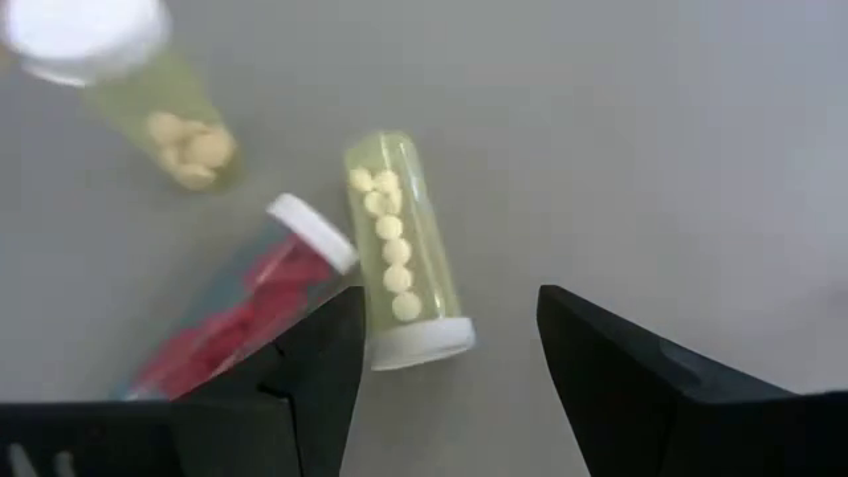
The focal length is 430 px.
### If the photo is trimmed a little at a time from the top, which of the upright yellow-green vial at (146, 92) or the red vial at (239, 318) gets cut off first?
the upright yellow-green vial

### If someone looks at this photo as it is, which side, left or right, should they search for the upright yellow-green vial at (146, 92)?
left

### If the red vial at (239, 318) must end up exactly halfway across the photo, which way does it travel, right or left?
right

